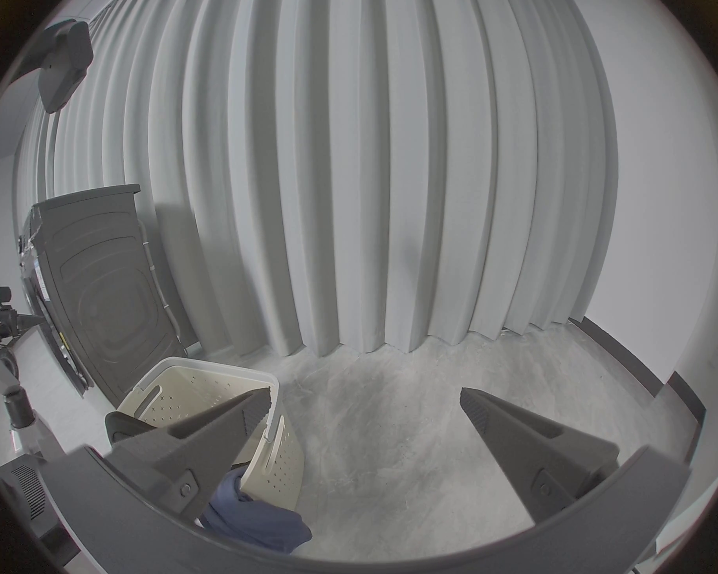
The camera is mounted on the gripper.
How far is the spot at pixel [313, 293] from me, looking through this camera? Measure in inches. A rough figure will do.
~30in.
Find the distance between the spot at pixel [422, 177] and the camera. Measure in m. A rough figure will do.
~0.61m.
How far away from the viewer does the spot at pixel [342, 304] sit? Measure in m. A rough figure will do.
~0.86m.
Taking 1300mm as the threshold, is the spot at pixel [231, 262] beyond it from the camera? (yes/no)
No.
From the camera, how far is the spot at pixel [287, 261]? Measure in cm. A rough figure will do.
~78cm.
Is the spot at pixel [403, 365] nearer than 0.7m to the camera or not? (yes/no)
No.
